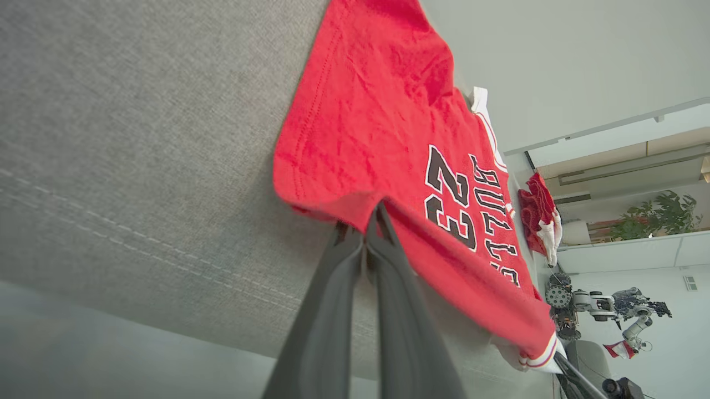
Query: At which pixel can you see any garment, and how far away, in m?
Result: (378, 127), 0.2 metres
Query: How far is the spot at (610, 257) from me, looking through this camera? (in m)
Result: The depth of the spot at (610, 257) is 2.7 metres.
